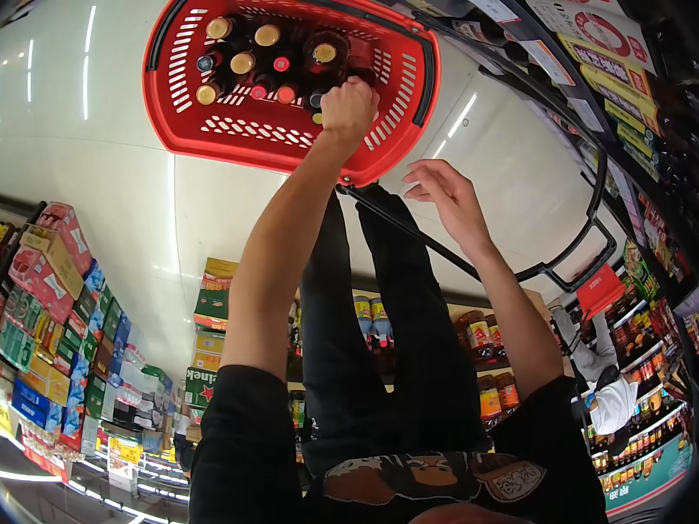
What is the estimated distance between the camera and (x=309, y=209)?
299mm

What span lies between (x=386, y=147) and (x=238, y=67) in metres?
0.307

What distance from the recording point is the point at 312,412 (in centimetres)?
46.9

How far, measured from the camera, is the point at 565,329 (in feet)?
5.165

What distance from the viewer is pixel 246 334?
232 mm

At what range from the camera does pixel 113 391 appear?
1.051m

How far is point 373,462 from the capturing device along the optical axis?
0.239 metres

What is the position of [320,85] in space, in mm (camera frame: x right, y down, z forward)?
(-52, -335, 427)

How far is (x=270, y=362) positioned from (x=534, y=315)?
316 mm

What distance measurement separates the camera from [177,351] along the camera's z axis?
172.9 centimetres

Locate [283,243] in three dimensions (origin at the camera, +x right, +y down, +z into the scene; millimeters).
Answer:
(-68, -19, 270)

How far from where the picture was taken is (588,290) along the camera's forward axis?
133.1 cm

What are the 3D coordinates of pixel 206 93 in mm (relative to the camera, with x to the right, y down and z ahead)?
(-252, -300, 358)

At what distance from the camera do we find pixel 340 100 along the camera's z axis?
1.117 feet
